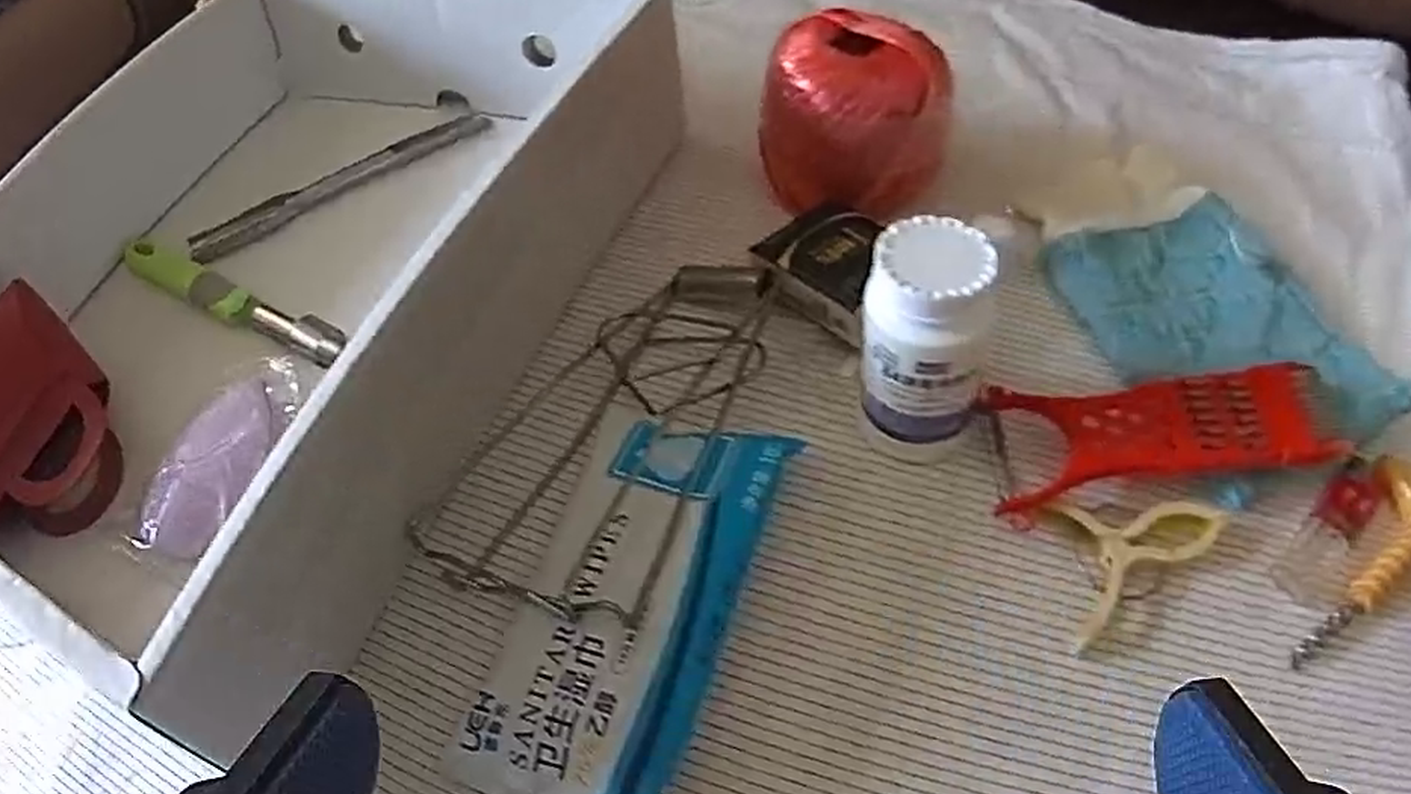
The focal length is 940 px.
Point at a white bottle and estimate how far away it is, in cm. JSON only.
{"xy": [923, 334], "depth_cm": 32.2}
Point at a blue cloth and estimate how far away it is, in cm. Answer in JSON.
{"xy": [1210, 304], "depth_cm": 41.5}
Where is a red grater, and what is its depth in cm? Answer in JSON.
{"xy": [1195, 425], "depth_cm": 34.9}
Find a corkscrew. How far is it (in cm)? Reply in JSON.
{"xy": [1392, 546], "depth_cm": 32.8}
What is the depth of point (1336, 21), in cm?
85.5
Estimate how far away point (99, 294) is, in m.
0.46
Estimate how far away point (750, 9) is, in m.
0.61
